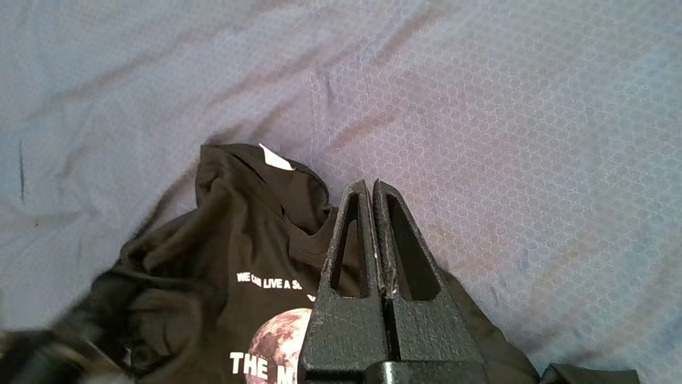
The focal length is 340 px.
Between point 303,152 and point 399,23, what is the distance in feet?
0.457

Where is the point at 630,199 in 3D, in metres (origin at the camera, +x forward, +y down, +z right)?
(0.241, 0.003, 0.205)

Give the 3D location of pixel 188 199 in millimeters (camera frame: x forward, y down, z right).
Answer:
(349, 5, -159)

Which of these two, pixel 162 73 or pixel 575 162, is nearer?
pixel 575 162

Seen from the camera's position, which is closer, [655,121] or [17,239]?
[655,121]

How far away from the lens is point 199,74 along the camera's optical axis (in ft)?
1.132

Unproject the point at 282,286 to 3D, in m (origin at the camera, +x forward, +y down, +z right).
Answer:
(0.289, 0.077, -0.051)

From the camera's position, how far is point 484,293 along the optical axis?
0.893ft

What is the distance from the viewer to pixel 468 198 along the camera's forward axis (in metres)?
0.276

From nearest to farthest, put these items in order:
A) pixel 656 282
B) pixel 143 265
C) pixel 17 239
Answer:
pixel 656 282 < pixel 143 265 < pixel 17 239

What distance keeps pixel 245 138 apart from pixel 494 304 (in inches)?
10.48

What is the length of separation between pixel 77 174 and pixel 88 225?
61mm

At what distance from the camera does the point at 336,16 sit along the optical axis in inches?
11.96

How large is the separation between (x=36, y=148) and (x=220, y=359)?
355 mm

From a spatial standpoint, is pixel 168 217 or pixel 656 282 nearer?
pixel 656 282

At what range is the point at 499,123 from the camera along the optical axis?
26.9 cm

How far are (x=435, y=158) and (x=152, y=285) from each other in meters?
0.277

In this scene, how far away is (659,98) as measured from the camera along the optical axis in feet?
0.780

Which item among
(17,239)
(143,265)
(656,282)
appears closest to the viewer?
(656,282)

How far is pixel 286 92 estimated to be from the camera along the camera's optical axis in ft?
1.058

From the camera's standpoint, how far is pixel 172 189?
0.352m

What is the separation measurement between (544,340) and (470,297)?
0.061 meters

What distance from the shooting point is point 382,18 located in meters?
0.292
